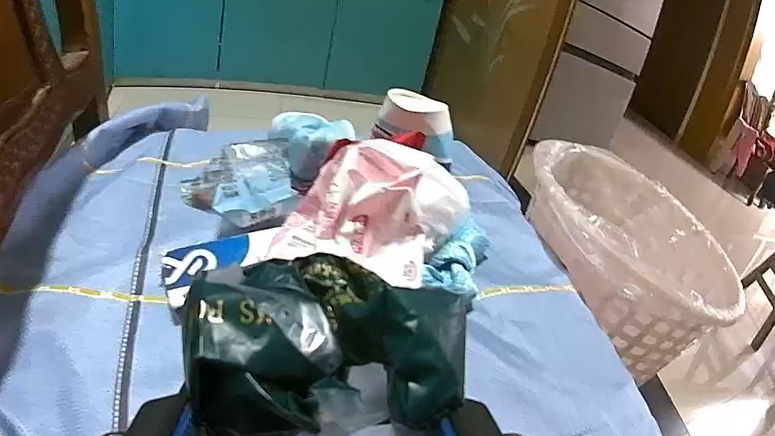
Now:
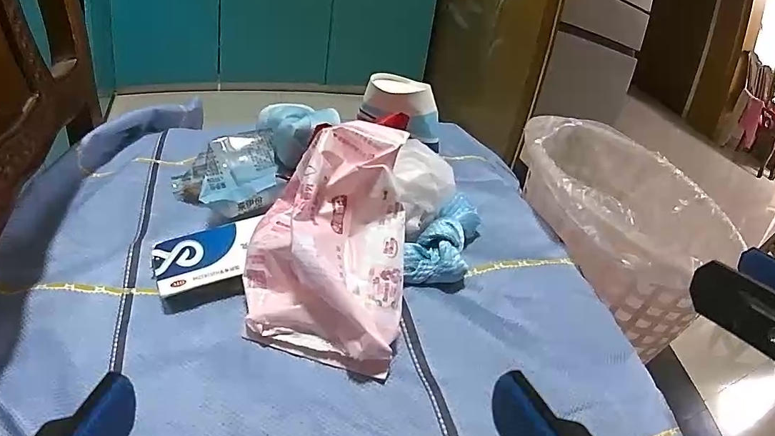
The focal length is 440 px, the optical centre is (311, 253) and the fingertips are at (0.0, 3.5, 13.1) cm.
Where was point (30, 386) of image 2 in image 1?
[33, 395]
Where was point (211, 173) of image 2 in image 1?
[225, 180]
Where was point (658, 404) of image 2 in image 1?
[652, 430]
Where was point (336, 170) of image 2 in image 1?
[359, 189]
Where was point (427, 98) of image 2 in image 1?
[443, 118]
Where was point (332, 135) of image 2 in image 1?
[358, 154]
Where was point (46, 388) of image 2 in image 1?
[50, 398]
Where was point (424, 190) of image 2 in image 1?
[440, 212]
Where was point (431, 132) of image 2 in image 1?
[445, 152]
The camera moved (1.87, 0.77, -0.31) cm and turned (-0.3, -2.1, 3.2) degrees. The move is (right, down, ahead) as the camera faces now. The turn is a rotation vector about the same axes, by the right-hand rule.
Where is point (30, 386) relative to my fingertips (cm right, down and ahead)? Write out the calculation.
Match in image 1: (33, 395)
Lens distortion: too large to triangulate
Depth by eye ≈ 18.8 cm
Right of the camera ≈ -14.7 cm
Down from the camera ≈ 7.0 cm
From the fingertips = (right, down, depth) - fingertips = (-14.7, 7.0, 18.8) - (0.0, 3.5, 13.1) = (-14.7, 3.5, 5.7) cm
Would the fingertips close on that exact spot? no
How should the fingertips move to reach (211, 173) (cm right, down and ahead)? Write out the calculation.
Match in image 1: (225, 180)
Lens distortion: small
With the camera's turn undone = (225, 180) rotated by (0.3, 2.1, -3.2) degrees = (238, 183)
Disparity in x = 238 - 211 = 27 px
Pixels from centre = 238 - 311 = -73 px
Depth = (focal length × move right - pixels from centre × move ahead) / disparity = (440 × 1.87 - (-73) × (-0.31)) / 27 = (822.8 - 22.63) / 27 = 800.17 / 27 = 29.6 cm
Right of the camera ≈ -7.0 cm
Down from the camera ≈ -5.5 cm
From the fingertips = (right, down, depth) - fingertips = (-7.0, -5.5, 29.6) - (0.0, 3.5, 13.1) = (-7.0, -9.0, 16.5) cm
Would the fingertips close on that exact spot? no
